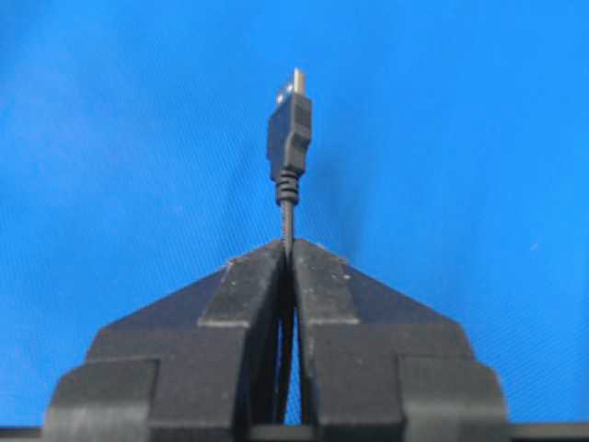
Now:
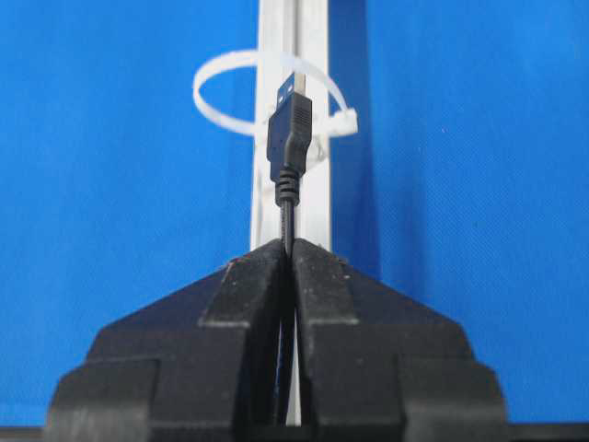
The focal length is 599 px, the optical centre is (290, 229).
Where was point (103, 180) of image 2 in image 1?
hidden
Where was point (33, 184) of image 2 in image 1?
hidden
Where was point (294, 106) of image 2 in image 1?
moved
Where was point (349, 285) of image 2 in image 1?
on the gripper
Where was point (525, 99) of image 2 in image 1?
out of view
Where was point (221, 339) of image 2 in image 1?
on the gripper
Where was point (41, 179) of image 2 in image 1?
hidden
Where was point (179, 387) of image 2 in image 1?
on the gripper
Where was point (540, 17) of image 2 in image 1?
out of view
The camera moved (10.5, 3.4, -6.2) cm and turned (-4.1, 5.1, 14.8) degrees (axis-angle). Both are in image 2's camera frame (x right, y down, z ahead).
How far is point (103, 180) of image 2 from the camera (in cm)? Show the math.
Same point in image 1: hidden, so can't triangulate
Estimated depth ≈ 24.9 cm
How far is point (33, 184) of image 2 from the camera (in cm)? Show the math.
Same point in image 1: hidden, so can't triangulate
Estimated depth ≈ 24.6 cm
